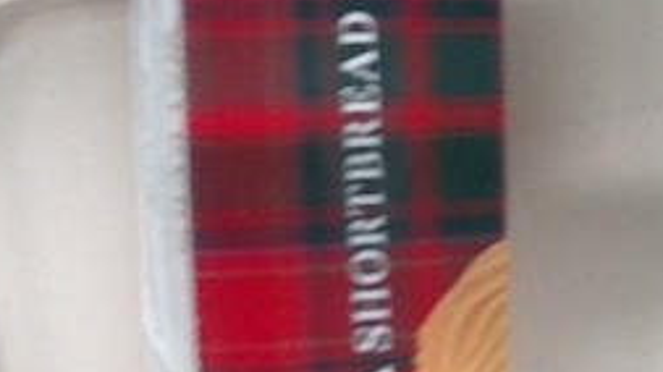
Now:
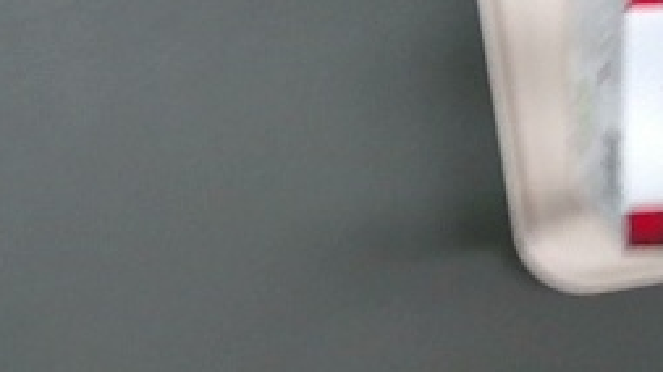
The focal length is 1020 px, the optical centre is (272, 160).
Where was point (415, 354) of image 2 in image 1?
out of view
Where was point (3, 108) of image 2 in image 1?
out of view
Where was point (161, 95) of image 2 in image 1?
out of view
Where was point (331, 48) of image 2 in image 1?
out of view
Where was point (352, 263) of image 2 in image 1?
out of view
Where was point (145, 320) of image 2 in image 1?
out of view
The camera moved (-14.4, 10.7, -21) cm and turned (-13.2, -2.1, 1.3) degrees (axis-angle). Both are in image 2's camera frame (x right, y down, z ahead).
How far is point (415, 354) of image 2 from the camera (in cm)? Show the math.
Same point in image 1: out of view, so can't triangulate
Depth by eye ~ 49.4 cm
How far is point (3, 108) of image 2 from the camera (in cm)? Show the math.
Same point in image 1: out of view, so can't triangulate
Depth by eye ~ 47.7 cm
